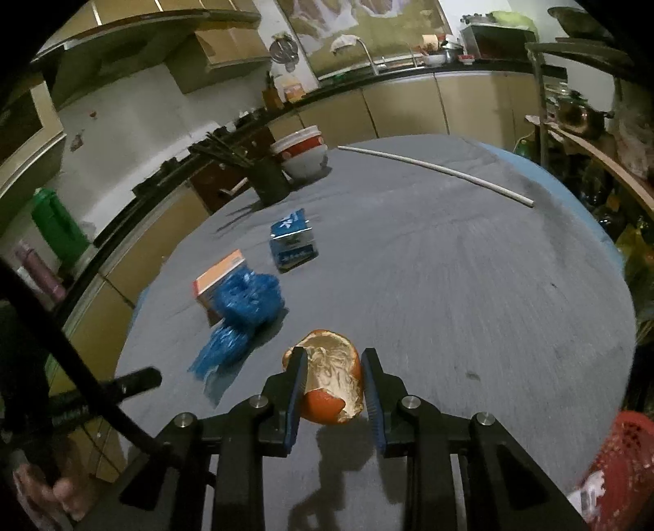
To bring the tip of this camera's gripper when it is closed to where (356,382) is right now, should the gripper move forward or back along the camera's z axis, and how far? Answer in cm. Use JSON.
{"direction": "back", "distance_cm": 2.2}

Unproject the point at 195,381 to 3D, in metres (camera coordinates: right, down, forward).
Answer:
(-0.160, 0.111, 0.253)

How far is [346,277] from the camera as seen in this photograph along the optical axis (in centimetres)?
27.7

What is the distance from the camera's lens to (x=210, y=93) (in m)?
1.24

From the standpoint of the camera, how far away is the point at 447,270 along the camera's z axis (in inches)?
9.02

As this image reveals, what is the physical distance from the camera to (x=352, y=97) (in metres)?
1.13

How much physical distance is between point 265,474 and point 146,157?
1.51 meters

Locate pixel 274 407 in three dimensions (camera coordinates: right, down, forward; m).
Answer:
(-0.019, 0.040, 0.075)

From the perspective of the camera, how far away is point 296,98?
1.56 m

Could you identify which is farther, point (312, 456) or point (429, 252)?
point (429, 252)

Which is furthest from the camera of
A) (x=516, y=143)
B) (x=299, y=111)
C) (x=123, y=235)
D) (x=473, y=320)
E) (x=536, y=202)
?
(x=299, y=111)

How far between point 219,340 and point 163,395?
0.463ft

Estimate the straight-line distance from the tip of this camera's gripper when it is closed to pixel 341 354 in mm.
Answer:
14

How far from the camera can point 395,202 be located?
1.128ft

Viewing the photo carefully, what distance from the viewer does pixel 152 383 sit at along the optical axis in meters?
0.16

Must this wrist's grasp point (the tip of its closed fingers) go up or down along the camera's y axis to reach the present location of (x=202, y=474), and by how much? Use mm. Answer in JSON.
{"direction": "down", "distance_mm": 21}

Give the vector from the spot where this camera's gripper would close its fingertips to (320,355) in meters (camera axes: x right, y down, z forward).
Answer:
(-0.006, -0.005, -0.014)

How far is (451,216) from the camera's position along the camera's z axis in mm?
280

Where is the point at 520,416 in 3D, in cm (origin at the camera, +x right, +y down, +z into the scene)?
(13.0, 8.8, 11.9)

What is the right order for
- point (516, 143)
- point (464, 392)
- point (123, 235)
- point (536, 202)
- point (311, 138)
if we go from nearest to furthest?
point (464, 392) → point (536, 202) → point (311, 138) → point (123, 235) → point (516, 143)

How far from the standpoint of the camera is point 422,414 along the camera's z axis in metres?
0.07

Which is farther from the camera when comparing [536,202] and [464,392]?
[536,202]

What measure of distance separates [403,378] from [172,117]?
1740 millimetres

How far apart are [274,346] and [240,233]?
1.000 feet

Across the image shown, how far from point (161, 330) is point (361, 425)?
0.37m

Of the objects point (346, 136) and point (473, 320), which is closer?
point (473, 320)

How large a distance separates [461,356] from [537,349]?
66 millimetres
